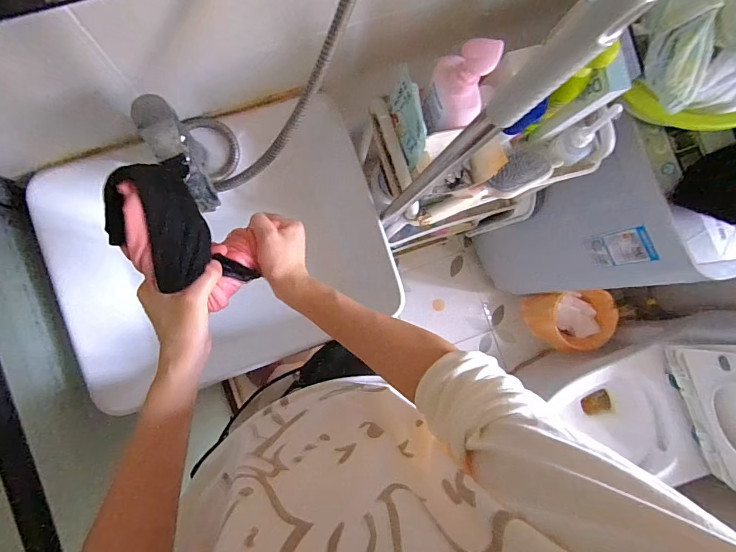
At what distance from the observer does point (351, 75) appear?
53.0 centimetres

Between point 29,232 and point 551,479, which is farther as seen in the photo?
point 29,232

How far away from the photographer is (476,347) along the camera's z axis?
1229 mm

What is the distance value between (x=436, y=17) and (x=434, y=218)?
0.802 ft

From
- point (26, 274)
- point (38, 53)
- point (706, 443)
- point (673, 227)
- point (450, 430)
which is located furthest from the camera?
point (706, 443)

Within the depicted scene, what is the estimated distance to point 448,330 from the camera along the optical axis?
1.237 metres

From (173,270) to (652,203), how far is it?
0.672m

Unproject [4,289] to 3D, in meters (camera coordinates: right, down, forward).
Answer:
(-0.431, 0.016, 0.453)

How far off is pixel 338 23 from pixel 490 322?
106.5cm

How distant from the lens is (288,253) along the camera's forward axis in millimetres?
404

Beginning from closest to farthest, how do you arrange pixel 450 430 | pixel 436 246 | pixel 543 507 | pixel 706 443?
pixel 543 507 → pixel 450 430 → pixel 706 443 → pixel 436 246

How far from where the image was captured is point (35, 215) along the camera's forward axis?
1.624 ft

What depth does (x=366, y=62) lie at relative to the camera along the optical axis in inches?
20.56

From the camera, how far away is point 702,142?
23.44 inches

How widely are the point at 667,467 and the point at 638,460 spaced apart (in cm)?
6.3

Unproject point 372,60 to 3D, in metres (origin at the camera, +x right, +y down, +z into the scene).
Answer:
(0.005, -0.281, 0.522)

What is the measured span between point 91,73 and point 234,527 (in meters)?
0.450

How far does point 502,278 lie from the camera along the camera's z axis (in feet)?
3.858

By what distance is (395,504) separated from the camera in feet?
0.833

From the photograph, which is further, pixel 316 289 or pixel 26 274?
pixel 26 274

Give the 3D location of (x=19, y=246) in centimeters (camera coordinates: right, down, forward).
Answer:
(-45.1, -3.7, 49.5)

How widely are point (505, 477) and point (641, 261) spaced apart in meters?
0.587

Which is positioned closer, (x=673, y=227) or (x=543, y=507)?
(x=543, y=507)
